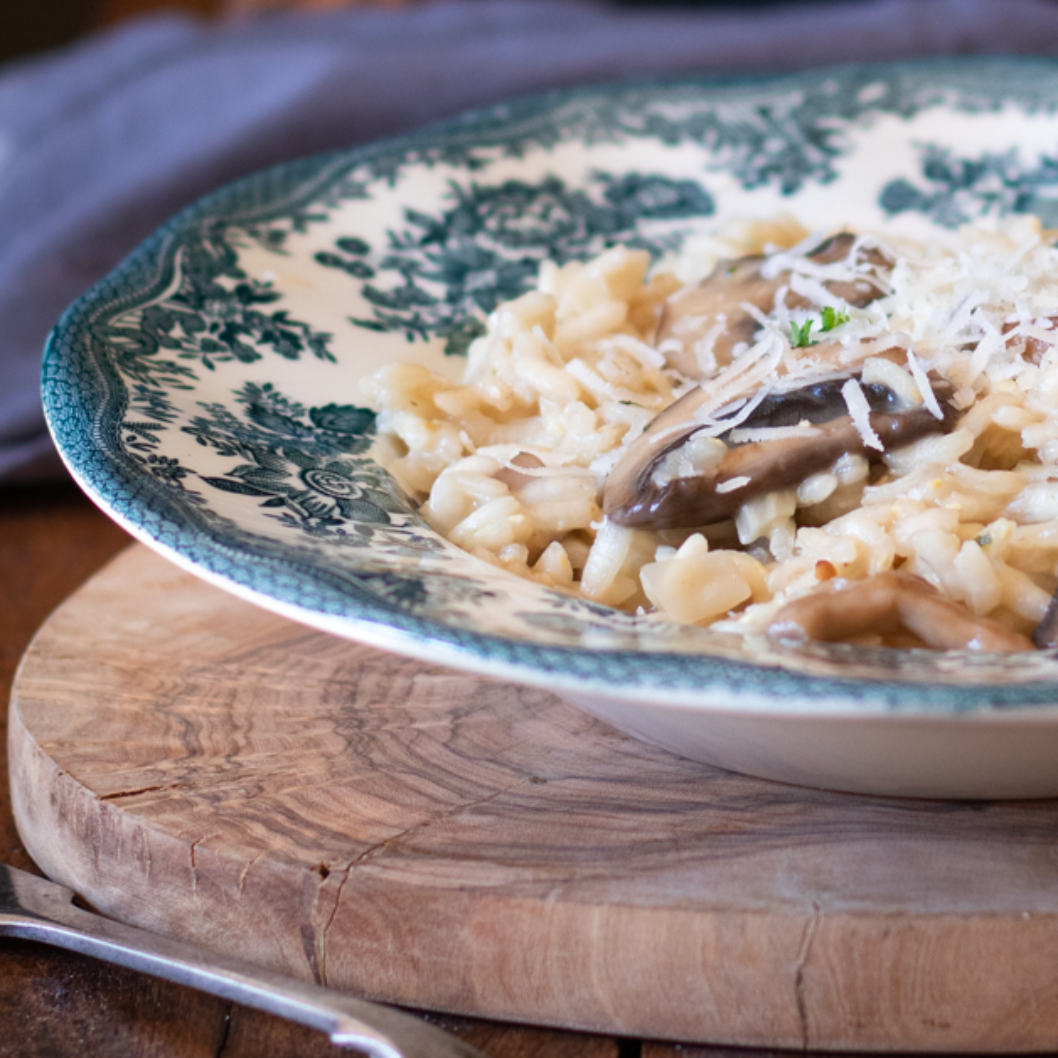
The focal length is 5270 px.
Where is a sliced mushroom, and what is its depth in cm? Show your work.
Location: (760, 437)
Endpoints: (602, 494), (922, 390)
Apparent size = √((922 − 602)² + (494 − 390)²) = 336 px
Actual size ≈ 4.2 cm
Distance from the camera = focal length × actual size ÷ apparent size = 5270 × 4.2 ÷ 336 = 65.9 cm
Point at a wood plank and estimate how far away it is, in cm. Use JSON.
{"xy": [966, 892], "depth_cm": 64.0}
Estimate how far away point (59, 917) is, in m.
0.65
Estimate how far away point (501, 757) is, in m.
0.68
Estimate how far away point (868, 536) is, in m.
0.64
